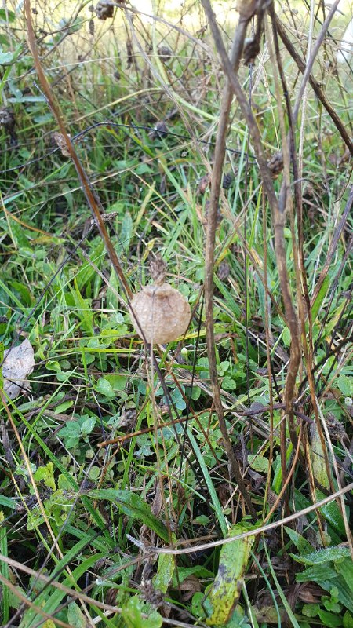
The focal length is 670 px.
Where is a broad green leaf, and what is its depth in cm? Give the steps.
Position in the image: (132, 508)
Opposite edges: (92, 490), (167, 531)
Apparent size = sqrt((167 - 92)^2 + (531 - 490)^2) = 85 px
Physical size ≈ 4.0 cm
Depth = focal length * physical size / apparent size = 670 * 4.0 / 85 = 31.5 cm
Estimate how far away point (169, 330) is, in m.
0.254
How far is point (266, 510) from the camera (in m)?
0.331
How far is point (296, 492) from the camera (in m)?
0.342
